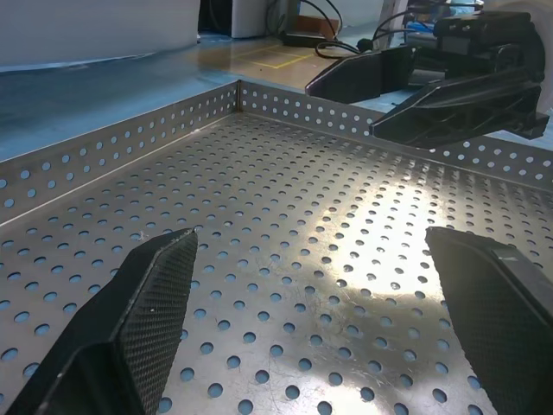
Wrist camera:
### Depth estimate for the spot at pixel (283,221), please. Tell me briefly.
Somewhere near 25.1 centimetres.

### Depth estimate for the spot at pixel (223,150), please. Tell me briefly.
Looks like 34.2 centimetres.

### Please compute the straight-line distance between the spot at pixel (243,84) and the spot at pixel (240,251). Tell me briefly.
~27.4 centimetres

